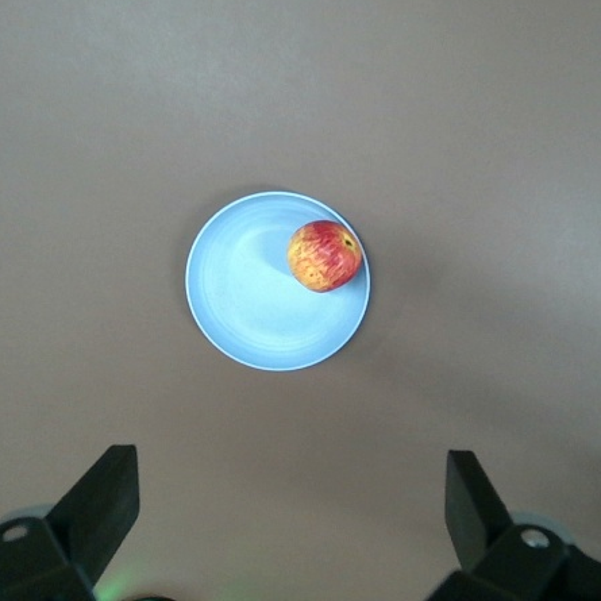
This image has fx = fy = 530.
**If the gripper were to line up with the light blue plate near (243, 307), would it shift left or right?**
The answer is left.

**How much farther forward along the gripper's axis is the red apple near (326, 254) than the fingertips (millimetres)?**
The red apple near (326, 254): 352 millimetres.

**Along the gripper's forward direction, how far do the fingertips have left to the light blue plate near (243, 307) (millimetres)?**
About 430 millimetres, forward only.

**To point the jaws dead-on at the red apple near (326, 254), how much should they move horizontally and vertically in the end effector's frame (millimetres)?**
The gripper should go 10 millimetres right and 59 millimetres up.

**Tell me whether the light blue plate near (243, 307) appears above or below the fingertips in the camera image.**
In the camera image, the light blue plate near (243, 307) is above the fingertips.

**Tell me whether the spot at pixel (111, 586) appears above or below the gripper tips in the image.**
In the image, the spot at pixel (111, 586) is below the gripper tips.

